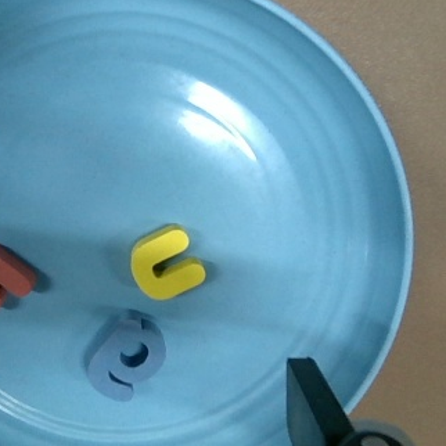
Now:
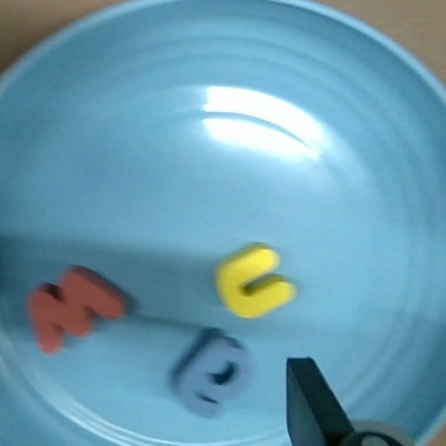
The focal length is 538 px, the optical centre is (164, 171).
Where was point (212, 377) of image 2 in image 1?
[125, 359]
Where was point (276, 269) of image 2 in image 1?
[190, 251]
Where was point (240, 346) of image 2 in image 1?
[152, 329]
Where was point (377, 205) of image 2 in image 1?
[295, 192]
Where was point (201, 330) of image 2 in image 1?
[114, 310]
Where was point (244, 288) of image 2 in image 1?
[157, 269]
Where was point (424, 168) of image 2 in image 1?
[341, 156]
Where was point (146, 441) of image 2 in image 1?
[56, 421]
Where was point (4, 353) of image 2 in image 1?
out of view
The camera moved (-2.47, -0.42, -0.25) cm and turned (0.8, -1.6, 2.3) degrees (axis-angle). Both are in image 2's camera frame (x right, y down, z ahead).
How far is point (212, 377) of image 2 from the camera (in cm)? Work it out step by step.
Match in image 1: (125, 359)
Lens distortion: small
With the camera's turn undone = (125, 359) rotated by (-0.8, 1.6, -2.3) degrees = (148, 368)
Parallax in x = 148 - 212 = -64 px
Pixels from centre = 148 - 164 = -16 px
Depth = (focal length * move right - pixels from centre * move ahead) / parallax = (538 * (-2.47) - (-16) * (-0.25)) / (-64) = (-1328.86 - 4) / (-64) = -1332.86 / (-64) = 20.8 cm
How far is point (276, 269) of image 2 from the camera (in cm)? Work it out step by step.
Match in image 1: (190, 251)
Lens distortion: small
With the camera's turn undone = (190, 251) rotated by (-0.8, 1.6, -2.3) degrees = (209, 257)
Parallax in x = 209 - 276 = -67 px
Pixels from centre = 209 - 164 = 45 px
Depth = (focal length * move right - pixels from centre * move ahead) / parallax = (538 * (-2.47) - 45 * (-0.25)) / (-67) = (-1328.86 - (-11.25)) / (-67) = -1317.61 / (-67) = 19.7 cm
